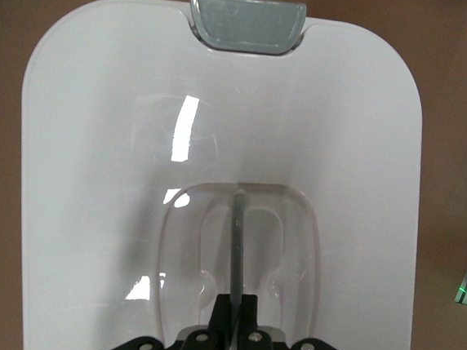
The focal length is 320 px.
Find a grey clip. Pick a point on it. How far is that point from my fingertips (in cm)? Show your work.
Where the fingertips would meet: at (235, 313), depth ≈ 16.4 cm
Grey clip: at (241, 24), depth ≈ 16.6 cm
Forward = object depth − fingertip depth = 16.6 − 16.4 = 0.2 cm
Right of the fingertips ≈ 0.3 cm
Down from the fingertips ≈ -15.2 cm
Straight-line distance = √(forward² + right² + down²) = √(0.2² + 0.3² + (-15.2)²) = 15.2 cm
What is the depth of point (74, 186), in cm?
17.0
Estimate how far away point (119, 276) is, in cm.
18.3
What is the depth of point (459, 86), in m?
0.479
